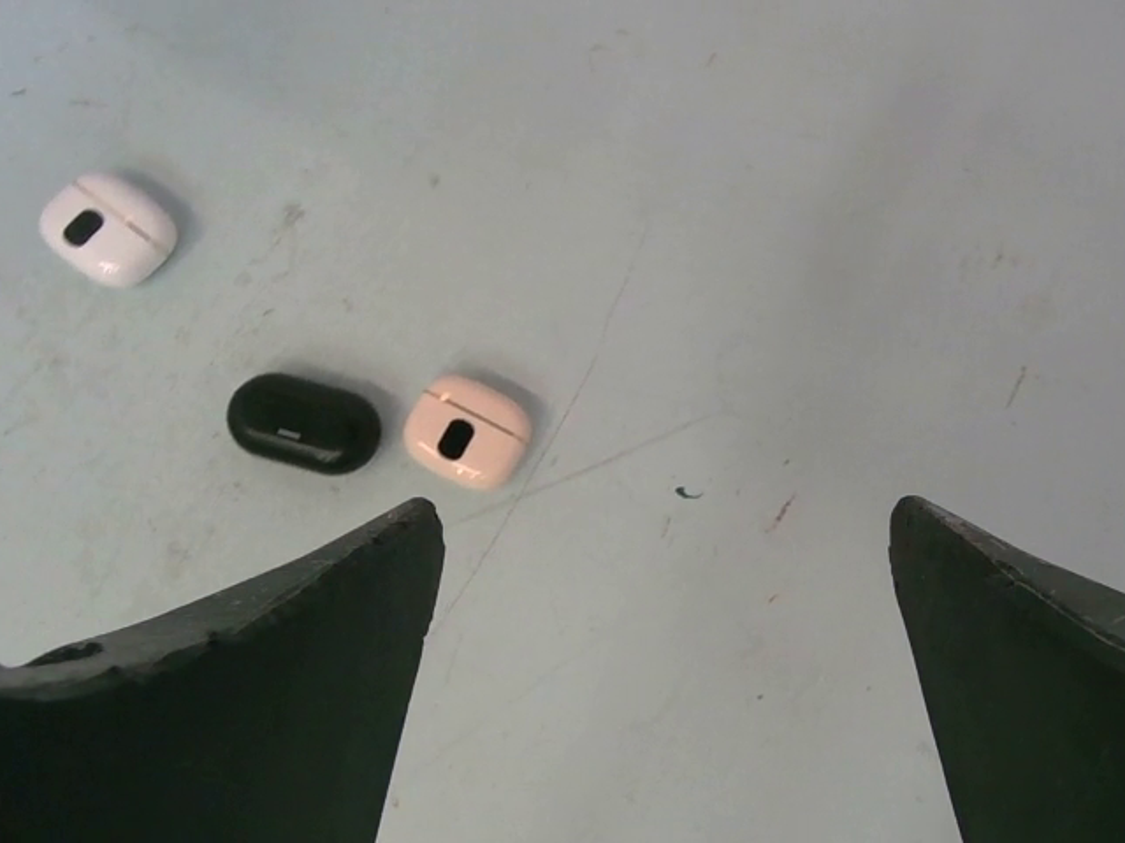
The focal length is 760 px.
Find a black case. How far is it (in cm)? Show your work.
Position in the image: (303, 425)
Edge pixels: (229, 402), (378, 443)
Apparent size = √((378 - 229)² + (443 - 402)²) = 155 px
Real size ≈ 6.4 cm
Distance = focal length × real size / apparent size = 760 × 6.4 / 155 = 31.4 cm
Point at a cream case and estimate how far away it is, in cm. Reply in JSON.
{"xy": [466, 429], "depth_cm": 33.6}
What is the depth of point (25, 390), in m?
0.34
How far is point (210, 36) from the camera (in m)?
0.39
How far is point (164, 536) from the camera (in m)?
0.33
